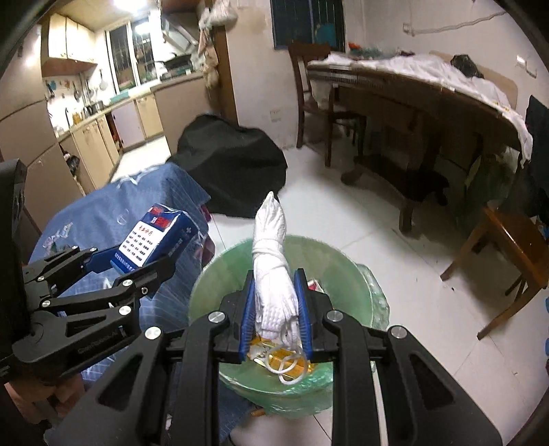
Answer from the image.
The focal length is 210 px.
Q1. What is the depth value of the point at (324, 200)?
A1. 46.6 inches

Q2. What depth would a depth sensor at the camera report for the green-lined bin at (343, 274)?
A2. 11.8 inches

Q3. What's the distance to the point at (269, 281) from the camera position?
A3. 4.0 inches

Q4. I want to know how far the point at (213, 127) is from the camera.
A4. 50.8 inches

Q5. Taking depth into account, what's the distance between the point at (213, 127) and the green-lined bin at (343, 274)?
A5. 53.4 inches

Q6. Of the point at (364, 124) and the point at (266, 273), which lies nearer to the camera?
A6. the point at (266, 273)

